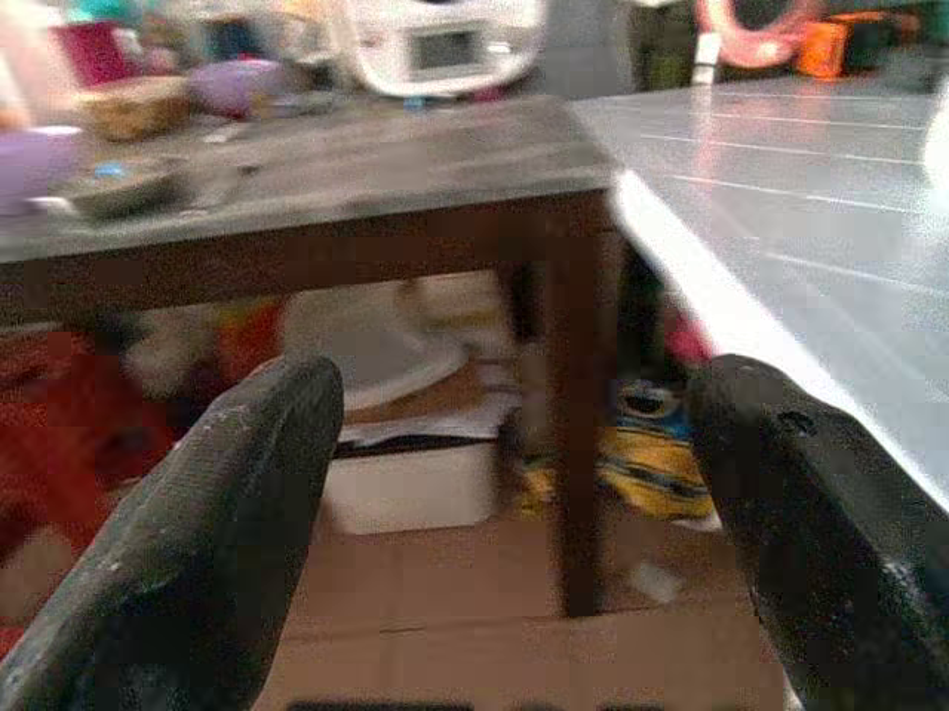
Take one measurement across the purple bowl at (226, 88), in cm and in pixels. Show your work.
True size: about 13.4 cm
Edge pixels: (192, 88), (285, 88)
Size in pixels = 285 - 192 = 93 px
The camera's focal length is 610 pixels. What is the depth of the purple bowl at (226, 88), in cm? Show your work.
Distance = focal length * true size / size in pixels = 610 * 13.4 / 93 = 87.9 cm
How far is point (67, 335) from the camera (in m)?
0.880
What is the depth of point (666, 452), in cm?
90.6
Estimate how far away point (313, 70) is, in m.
0.946
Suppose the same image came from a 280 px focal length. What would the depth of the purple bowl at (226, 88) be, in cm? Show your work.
Distance = focal length * true size / size in pixels = 280 * 13.4 / 93 = 40.3 cm
